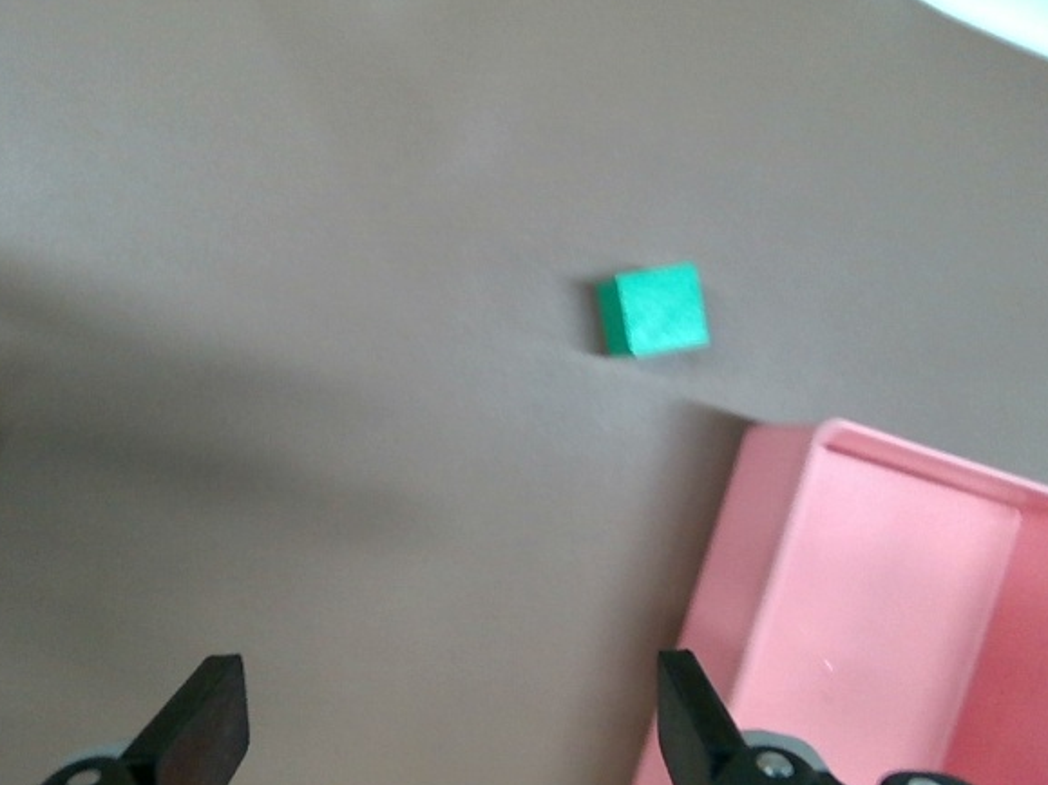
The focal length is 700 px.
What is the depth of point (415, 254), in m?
0.440
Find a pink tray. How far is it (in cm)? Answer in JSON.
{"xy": [857, 514], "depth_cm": 48.7}
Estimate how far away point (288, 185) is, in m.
0.427
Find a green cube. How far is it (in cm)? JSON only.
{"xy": [654, 312], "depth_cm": 41.3}
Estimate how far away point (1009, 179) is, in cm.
48.2
